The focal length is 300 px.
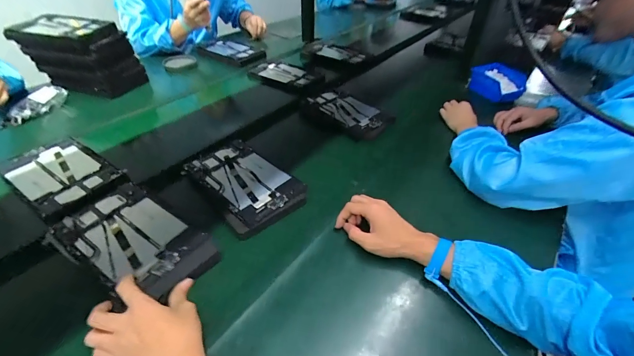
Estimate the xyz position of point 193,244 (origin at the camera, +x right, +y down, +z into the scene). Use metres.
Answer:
(-0.205, 0.111, 0.502)

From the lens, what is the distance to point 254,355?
40.4 centimetres

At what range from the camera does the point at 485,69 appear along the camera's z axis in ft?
3.114

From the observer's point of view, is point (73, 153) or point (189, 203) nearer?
point (189, 203)

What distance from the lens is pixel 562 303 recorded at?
1.273ft

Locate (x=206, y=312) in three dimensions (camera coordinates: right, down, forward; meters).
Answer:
(-0.161, 0.197, 0.442)

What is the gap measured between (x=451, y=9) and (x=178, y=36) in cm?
146.3

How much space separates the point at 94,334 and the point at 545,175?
2.323ft

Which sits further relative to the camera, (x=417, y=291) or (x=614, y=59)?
(x=614, y=59)

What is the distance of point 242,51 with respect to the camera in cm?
113.9

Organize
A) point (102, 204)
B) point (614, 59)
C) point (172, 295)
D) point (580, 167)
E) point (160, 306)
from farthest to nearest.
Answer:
1. point (614, 59)
2. point (102, 204)
3. point (580, 167)
4. point (172, 295)
5. point (160, 306)

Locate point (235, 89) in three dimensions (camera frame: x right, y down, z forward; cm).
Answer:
(-32.1, -35.3, 118.9)

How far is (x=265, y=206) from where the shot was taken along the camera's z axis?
1.873ft

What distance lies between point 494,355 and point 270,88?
0.939 meters

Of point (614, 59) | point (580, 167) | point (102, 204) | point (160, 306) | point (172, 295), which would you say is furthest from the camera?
point (614, 59)

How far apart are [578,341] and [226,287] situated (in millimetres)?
464

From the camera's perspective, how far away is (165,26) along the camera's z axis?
107.8 centimetres

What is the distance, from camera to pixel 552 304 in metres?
0.389

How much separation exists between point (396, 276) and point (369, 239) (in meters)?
0.076

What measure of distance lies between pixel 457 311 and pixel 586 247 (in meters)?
0.368

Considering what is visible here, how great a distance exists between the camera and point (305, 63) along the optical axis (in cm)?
113.0

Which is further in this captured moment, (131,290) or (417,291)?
(417,291)

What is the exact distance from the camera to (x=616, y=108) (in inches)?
18.35
